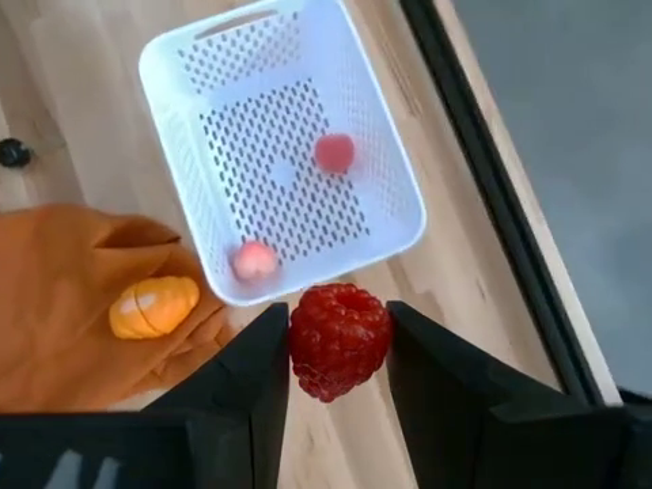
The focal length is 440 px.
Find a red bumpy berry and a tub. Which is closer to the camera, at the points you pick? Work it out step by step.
Red bumpy berry: at (336, 337), depth: about 9.1 cm
Tub: at (280, 150), depth: about 37.5 cm
Comparison: 9.1 < 37.5
Closer to the camera: red bumpy berry
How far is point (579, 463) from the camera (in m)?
0.04
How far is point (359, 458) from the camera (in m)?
0.35
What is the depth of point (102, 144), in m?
0.38
